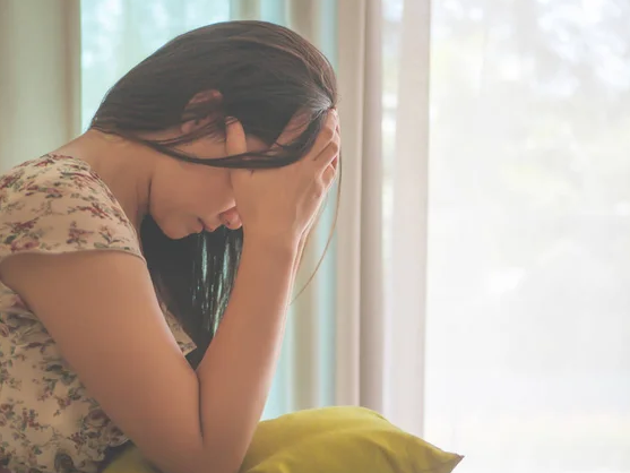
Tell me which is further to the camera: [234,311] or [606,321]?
[606,321]

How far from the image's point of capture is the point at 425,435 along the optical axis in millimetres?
1801

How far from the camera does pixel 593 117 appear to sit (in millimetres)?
1785

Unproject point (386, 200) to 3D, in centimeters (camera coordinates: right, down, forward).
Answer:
(17, -9, 172)

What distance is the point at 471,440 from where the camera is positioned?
1809 millimetres

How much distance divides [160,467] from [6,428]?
0.55 feet

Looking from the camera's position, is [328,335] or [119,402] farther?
[328,335]

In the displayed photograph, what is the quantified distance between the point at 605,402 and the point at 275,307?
133 cm

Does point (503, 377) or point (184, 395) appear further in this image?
point (503, 377)

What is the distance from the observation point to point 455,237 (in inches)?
70.1

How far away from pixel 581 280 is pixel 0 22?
149 centimetres

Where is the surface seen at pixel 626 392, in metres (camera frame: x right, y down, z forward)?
(0.80, 0.40, 1.84)

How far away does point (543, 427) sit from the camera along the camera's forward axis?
5.96 feet

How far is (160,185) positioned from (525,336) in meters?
1.20

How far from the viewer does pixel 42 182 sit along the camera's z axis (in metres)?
0.74

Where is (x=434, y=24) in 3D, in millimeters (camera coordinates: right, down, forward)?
(289, -511, 1739)

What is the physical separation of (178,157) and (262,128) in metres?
0.11

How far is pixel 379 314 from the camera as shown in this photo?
1.69m

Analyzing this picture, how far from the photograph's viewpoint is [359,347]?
66.6 inches

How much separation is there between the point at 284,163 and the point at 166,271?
0.34m

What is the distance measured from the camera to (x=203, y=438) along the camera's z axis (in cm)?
74
